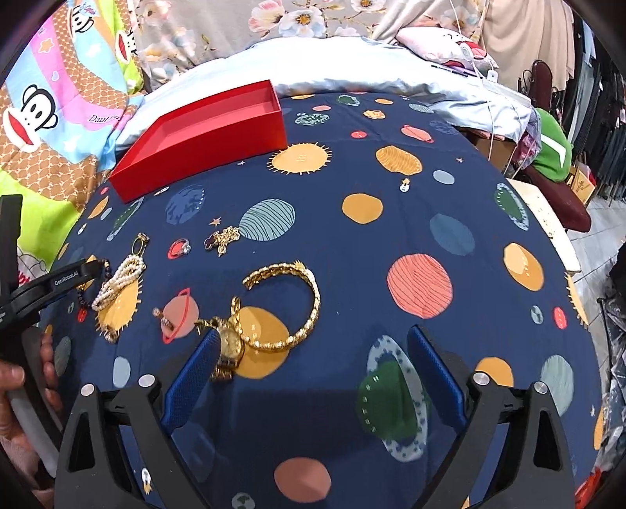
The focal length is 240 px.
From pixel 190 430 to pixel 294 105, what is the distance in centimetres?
46.2

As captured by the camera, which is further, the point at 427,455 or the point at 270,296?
the point at 270,296

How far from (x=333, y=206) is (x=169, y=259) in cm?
15.1

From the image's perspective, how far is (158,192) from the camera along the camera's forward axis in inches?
9.71

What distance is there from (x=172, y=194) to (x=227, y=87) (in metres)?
0.371

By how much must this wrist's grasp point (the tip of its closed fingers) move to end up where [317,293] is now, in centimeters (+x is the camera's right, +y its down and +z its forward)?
(0.1, -1.9, 1.8)

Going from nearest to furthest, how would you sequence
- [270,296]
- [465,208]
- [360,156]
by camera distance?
1. [270,296]
2. [465,208]
3. [360,156]

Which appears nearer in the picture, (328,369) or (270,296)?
(328,369)

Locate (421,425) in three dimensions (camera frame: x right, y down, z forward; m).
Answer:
(0.059, 0.089, 0.102)

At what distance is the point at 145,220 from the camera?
0.222 metres

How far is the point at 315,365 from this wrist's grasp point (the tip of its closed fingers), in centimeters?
2.1

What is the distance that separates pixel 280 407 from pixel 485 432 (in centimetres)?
10.5

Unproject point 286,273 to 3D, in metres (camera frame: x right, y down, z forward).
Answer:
(-0.019, 0.007, 0.167)

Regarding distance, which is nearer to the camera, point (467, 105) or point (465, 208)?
point (465, 208)

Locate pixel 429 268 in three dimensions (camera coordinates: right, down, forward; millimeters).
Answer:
(81, 4, 157)

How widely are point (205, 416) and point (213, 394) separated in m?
0.016

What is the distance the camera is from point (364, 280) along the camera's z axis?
15.8 cm

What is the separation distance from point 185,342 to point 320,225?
0.134m

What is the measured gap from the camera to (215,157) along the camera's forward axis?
247mm

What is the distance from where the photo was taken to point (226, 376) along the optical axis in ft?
0.415

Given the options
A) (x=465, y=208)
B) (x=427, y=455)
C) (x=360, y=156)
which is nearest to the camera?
(x=427, y=455)

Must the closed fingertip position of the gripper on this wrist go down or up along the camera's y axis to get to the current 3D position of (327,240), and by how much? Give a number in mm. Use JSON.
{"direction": "up", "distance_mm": 54}

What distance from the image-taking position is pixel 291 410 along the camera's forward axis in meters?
0.116

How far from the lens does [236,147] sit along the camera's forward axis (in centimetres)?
24.3

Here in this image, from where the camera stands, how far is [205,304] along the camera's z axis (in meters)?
0.159

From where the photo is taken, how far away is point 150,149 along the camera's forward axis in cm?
31.4

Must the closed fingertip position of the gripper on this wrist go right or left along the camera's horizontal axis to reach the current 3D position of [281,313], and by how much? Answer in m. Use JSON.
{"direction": "left", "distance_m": 0.022}
